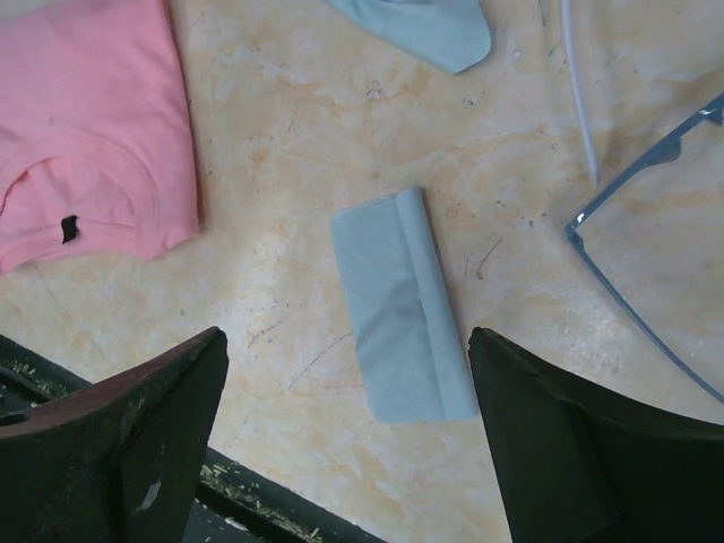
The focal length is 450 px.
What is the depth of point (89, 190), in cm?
32.1
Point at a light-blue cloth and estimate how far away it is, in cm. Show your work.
Position in the image: (413, 364)
Edges: (370, 203), (427, 420)
Size in the image = √((427 - 370)² + (420 - 203)²) = 224 px
Actual size ≈ 13.6 cm
Depth = focal length × actual size / size in the image = 450 × 13.6 / 224 = 27.3 cm
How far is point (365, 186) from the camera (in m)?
0.274
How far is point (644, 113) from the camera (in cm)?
22.6
